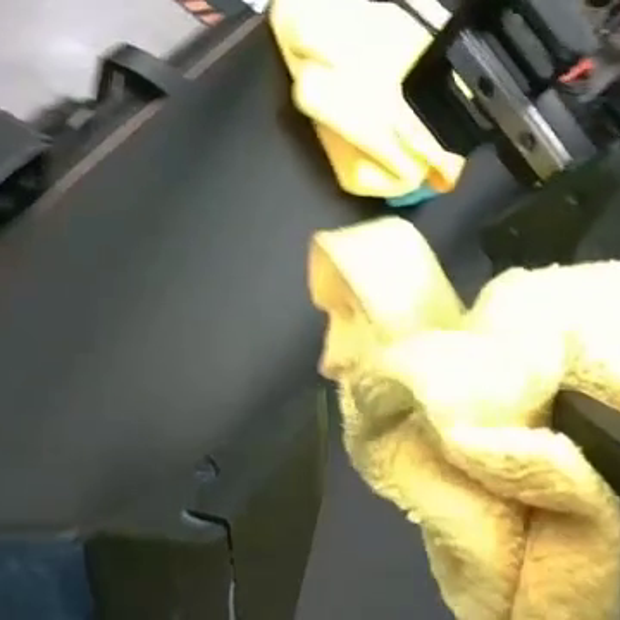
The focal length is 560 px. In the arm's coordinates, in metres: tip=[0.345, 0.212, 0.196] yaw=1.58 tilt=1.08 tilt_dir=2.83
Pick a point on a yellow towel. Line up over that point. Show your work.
Yellow towel: pixel (448, 372)
Spot straight below the gripper: (442, 408)
Error right in the image: about -0.009 m
Error up in the image: about -0.002 m
Image right, in the arm's axes = (cos(yaw), sin(yaw)) = (cos(1.58), sin(1.58)) = (-0.009, 1.000)
Image up, in the arm's axes = (-sin(yaw), cos(yaw)) = (-1.000, -0.009)
Move = error right * image right + error up * image up = -0.009 * (-0.009, 1.000) + (-0.002) * (-1.000, -0.009) = (0.002, -0.009) m
New position = tip + move = (0.345, 0.212) + (0.002, -0.009) = (0.347, 0.203) m
Length of the move = sqrt(0.002^2 + (-0.009)^2) = 0.009 m
Lined up to begin with (within 0.02 m)? 0.009 < 0.02, so yes
